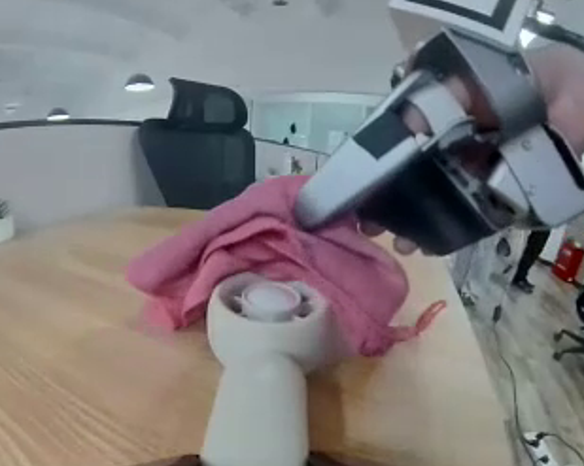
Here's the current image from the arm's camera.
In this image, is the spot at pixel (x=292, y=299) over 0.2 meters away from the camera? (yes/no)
no

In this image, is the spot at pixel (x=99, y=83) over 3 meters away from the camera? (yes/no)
yes

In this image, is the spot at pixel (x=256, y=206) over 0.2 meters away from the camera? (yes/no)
no

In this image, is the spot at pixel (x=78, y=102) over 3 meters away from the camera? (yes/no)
yes

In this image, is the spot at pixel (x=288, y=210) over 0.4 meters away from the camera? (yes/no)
no

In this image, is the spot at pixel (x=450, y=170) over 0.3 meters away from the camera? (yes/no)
no

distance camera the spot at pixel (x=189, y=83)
0.952 meters, roughly.

